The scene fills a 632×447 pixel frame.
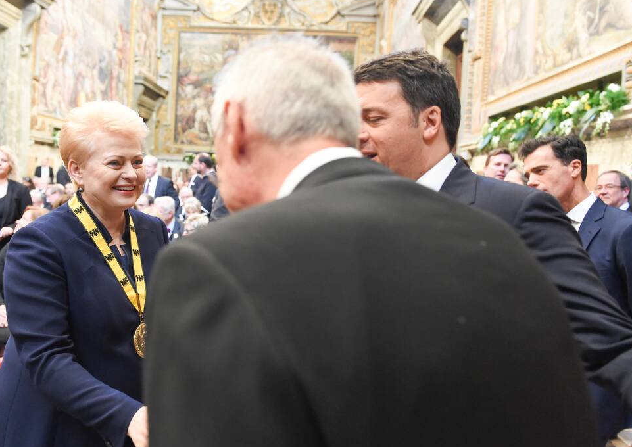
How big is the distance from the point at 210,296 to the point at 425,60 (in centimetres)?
154

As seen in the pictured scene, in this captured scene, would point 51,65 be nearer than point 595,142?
No

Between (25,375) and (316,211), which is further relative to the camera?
(25,375)

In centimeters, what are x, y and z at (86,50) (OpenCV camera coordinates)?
(-573, -433, 1623)

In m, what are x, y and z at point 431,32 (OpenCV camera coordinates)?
(2.81, -4.67, 15.95)

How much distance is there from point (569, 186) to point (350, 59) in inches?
851

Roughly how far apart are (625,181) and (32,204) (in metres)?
6.63

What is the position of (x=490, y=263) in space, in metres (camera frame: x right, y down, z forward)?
(0.23, 0.05, 0.87)

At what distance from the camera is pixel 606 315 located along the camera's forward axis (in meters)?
1.77

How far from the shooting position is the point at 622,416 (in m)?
3.31

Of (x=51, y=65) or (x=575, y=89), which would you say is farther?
(x=51, y=65)

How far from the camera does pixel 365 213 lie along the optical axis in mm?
823

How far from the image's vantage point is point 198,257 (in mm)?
758

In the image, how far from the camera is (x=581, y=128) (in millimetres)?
7110

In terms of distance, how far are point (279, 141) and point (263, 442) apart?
16.8 inches

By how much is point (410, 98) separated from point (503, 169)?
13.4 feet

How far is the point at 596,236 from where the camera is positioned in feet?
11.2

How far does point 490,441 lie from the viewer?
0.84m

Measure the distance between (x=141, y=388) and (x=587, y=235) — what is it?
2441 mm

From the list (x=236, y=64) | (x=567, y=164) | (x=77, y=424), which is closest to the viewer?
(x=236, y=64)

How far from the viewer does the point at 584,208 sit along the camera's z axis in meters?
3.62

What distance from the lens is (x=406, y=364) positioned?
0.78 meters

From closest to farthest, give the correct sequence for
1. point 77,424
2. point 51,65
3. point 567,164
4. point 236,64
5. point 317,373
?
point 317,373, point 236,64, point 77,424, point 567,164, point 51,65
